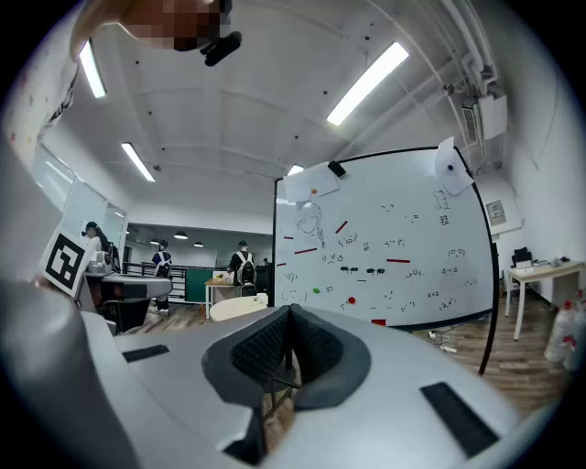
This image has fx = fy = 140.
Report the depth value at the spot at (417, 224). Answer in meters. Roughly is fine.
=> 0.50 m
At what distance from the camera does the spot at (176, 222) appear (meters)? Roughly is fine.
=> 3.33 m
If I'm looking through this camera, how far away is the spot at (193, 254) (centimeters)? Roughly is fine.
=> 418 cm
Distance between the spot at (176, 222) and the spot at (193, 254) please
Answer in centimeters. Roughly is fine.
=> 134 cm
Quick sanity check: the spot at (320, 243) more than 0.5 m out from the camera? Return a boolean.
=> true
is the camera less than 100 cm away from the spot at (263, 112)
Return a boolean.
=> false
